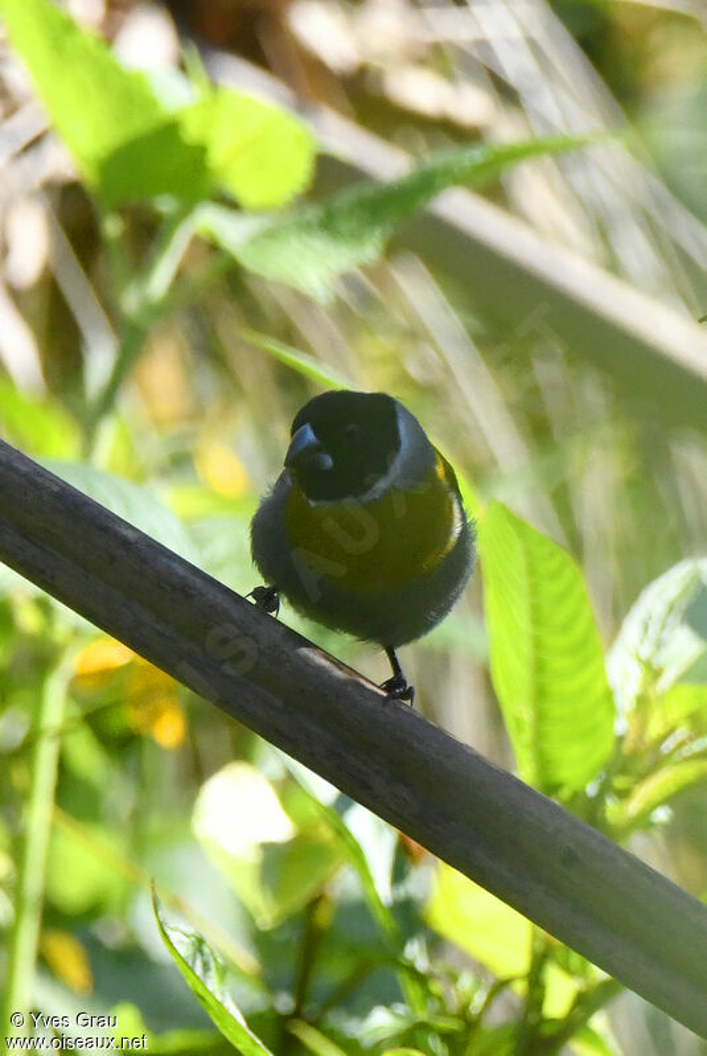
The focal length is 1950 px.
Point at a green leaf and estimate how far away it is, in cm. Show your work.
Pixel: (366, 216)
Edges: (245, 266), (586, 139)
Size in pixels = √((586 - 245)² + (266 - 139)²) = 364 px
Actual size ≈ 10.5 cm
Distance from the camera = focal length × actual size / size in pixels = 1950 × 10.5 / 364 = 56.2 cm
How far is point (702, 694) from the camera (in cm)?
47.3
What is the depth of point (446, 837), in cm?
41.1
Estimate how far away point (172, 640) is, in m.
0.416
